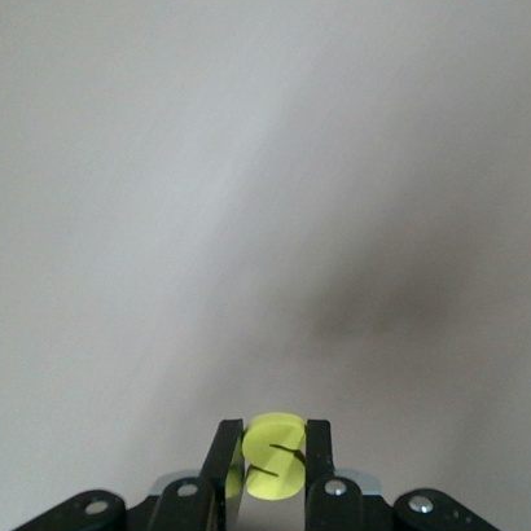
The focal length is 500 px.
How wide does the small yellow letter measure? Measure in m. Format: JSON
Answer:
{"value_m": 0.017}
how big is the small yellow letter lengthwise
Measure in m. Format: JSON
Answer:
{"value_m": 0.026}
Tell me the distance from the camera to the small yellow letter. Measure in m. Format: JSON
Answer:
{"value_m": 0.142}
